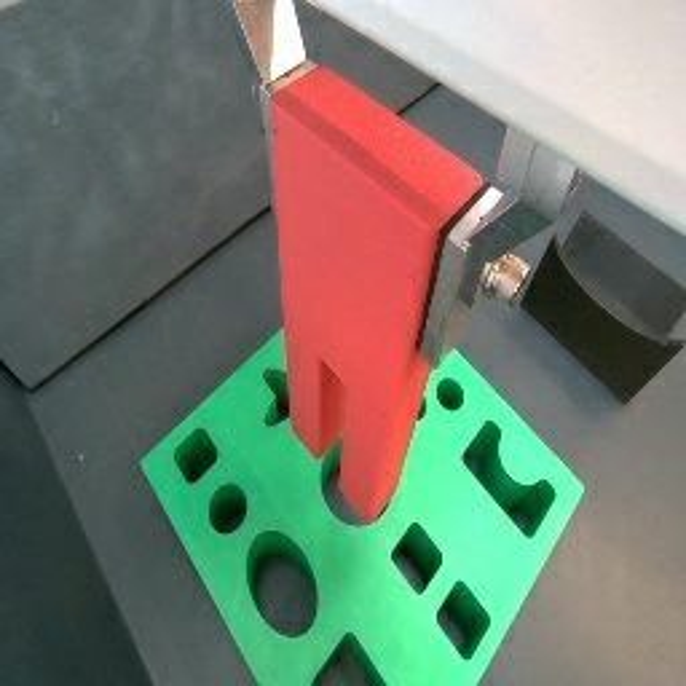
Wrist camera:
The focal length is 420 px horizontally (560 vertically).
[request] What's the z-distance of the point at (108, 333) from the camera in inches? Leave out the unit.
[reply] 15.6
[request] What depth would a depth sensor at the camera report for the point at (344, 170) in inches? Leave out the unit.
[reply] 4.7
[request] What depth does the camera see the point at (30, 121) at in inches? Leave out the unit.
[reply] 13.6
[request] Calculate the distance from the point at (301, 210) to the point at (502, 368). (Unit: inches) Leave out the unit.
[reply] 12.2
[request] Estimate how far from the lens the point at (424, 663) is. (Unit: inches) Leave out the unit.
[reply] 9.8
[request] Less than 10 inches between the lens and the point at (301, 210)? Yes or no?
[reply] yes
[request] From this vantage point, how far off is the point at (368, 454) in inches? Leave out the unit.
[reply] 7.4
[request] distance camera the point at (502, 368)
(Unit: inches) Leave out the unit.
[reply] 15.6
